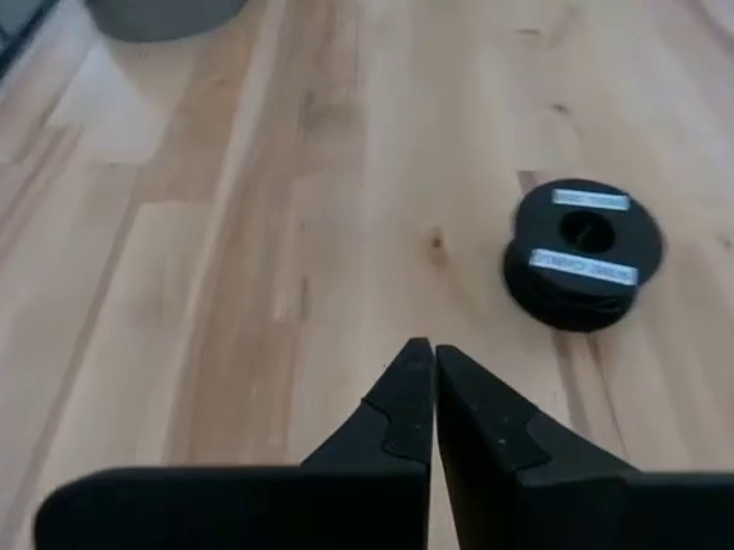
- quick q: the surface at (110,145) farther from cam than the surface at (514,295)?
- Yes.
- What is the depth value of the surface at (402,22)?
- 39.1 cm.
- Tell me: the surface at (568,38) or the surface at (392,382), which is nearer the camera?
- The surface at (392,382).
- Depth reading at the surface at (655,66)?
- 34.0 cm.
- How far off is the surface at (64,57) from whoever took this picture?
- 38.9 cm.
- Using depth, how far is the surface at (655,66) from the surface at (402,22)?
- 19.0 cm.
